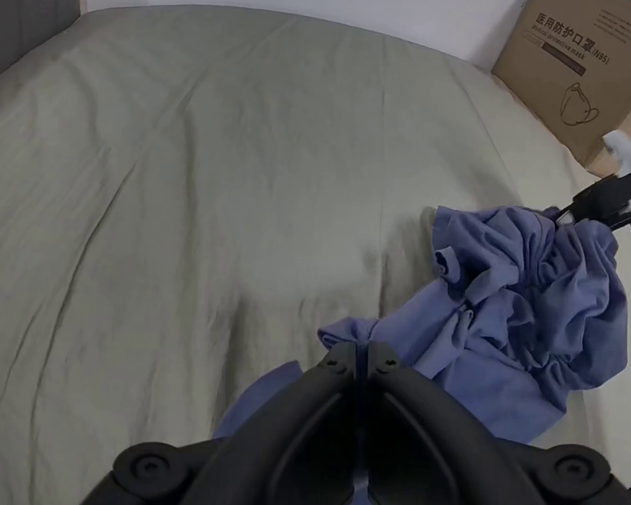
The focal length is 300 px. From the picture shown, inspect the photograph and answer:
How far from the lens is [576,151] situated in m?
0.579

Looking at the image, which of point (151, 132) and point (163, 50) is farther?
point (163, 50)

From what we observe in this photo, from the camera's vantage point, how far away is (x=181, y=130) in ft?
1.016

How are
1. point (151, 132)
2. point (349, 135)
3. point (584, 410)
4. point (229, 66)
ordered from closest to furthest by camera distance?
point (584, 410), point (151, 132), point (349, 135), point (229, 66)

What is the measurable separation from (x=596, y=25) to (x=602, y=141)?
362 mm

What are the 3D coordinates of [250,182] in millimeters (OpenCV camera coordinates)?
(-64, -66, 284)

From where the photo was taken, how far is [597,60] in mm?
446

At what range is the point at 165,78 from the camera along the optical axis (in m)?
0.375

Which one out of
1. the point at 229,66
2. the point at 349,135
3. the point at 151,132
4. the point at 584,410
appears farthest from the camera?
the point at 229,66

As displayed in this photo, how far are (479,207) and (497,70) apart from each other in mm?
960

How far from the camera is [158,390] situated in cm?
17.0

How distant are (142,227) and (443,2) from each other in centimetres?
107.0

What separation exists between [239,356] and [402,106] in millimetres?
448

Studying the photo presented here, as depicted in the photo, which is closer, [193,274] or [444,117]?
[193,274]

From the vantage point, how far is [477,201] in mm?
339

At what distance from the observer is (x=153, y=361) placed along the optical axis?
0.180 meters

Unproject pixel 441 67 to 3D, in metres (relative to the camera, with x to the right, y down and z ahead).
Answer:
(0.343, -0.518, 0.687)

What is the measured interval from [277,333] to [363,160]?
224 mm

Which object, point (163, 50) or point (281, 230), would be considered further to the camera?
point (163, 50)

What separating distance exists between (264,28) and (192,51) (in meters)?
0.240

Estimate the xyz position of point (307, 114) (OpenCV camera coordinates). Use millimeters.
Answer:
(-15, -182, 374)

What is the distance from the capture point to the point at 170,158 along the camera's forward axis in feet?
0.926

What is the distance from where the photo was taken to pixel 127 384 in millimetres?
167
